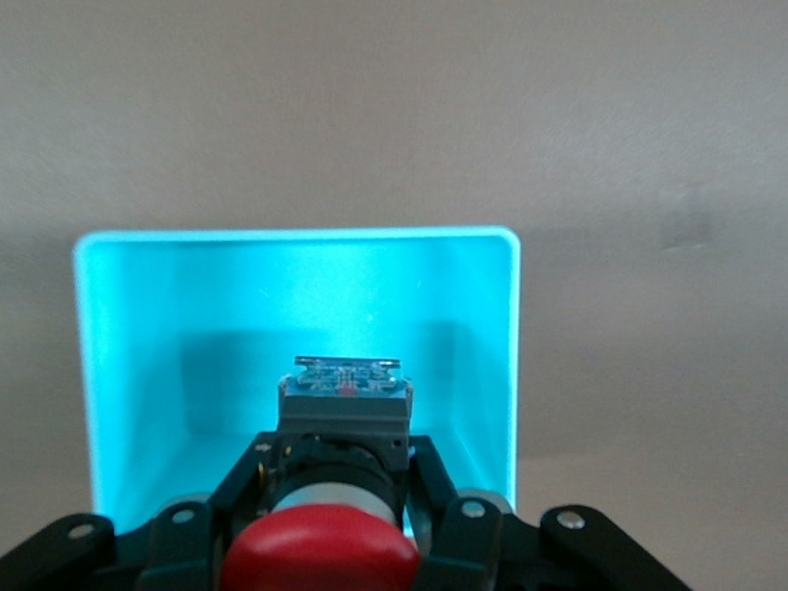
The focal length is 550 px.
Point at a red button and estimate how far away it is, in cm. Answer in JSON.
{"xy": [321, 552], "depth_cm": 9.7}
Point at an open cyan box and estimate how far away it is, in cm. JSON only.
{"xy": [134, 337], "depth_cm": 20.4}
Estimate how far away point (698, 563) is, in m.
0.273
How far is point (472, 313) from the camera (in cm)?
23.6
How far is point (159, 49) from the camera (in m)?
0.232
